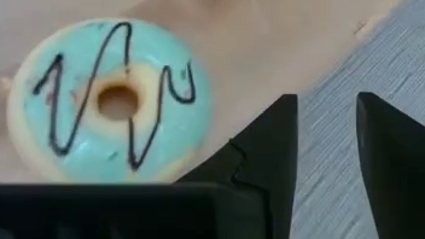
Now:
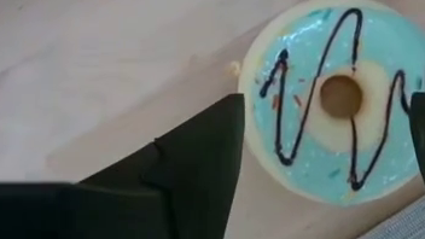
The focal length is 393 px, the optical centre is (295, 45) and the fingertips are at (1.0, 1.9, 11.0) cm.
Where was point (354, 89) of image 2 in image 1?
[131, 96]
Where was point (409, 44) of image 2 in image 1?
[173, 47]
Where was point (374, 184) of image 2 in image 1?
[153, 160]
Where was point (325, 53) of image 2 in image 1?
[99, 56]
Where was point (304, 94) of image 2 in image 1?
[80, 91]
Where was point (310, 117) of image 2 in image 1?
[87, 112]
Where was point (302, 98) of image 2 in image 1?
[78, 94]
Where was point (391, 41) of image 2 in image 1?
[157, 45]
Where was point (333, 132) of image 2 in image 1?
[111, 125]
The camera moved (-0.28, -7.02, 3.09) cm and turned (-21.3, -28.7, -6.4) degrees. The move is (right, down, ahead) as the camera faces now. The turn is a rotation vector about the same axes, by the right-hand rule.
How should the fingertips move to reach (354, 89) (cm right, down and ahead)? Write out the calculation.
Same point in image 1: (131, 96)
Lens distortion: small
Corrected for the turn = (131, 96) rotated by (21.3, 28.7, 6.4) degrees = (341, -60)
Disparity in y = -60 − 89 = -149 px
Pixels from centre = -60 − 45 = -105 px
Depth = (focal length × move down − pixels from centre × move ahead) ÷ disparity = (393 × (-7.02) − (-105) × 3.09) ÷ (-149) = (-2758.86 − (-324.45)) ÷ (-149) = -2434.41 ÷ (-149) = 16.3 cm
Right of the camera = (x − centre x) × depth ÷ focal length = (354 − 295) × 16.3 ÷ 393 = 2.4 cm
Down from the camera = (y − centre y) × depth ÷ focal length = (89 − 45) × 16.3 ÷ 393 = 1.8 cm
Offset = (right, down, depth) − fingertips = (2.4, 1.8, 16.3) − (1.0, 1.9, 11.0) = (1.4, -0.1, 5.3) cm
Between the fingers? no
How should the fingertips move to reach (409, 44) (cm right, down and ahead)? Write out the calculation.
Same point in image 1: (173, 47)
Lens distortion: small
Corrected for the turn = (173, 47) rotated by (21.3, 28.7, 6.4) degrees = (385, -110)
Disparity in y = -110 − 44 = -154 px
Pixels from centre = -110 − 45 = -155 px
Depth = (focal length × move down − pixels from centre × move ahead) ÷ disparity = (393 × (-7.02) − (-155) × 3.09) ÷ (-154) = (-2758.86 − (-478.95)) ÷ (-154) = -2279.91 ÷ (-154) = 14.8 cm
Right of the camera = (x − centre x) × depth ÷ focal length = (409 − 295) × 14.8 ÷ 393 = 4.3 cm
Down from the camera = (y − centre y) × depth ÷ focal length = (44 − 45) × 14.8 ÷ 393 = 0.0 cm
Offset = (right, down, depth) − fingertips = (4.3, 0.0, 14.8) − (1.0, 1.9, 11.0) = (3.3, -1.9, 3.8) cm
Between the fingers? no
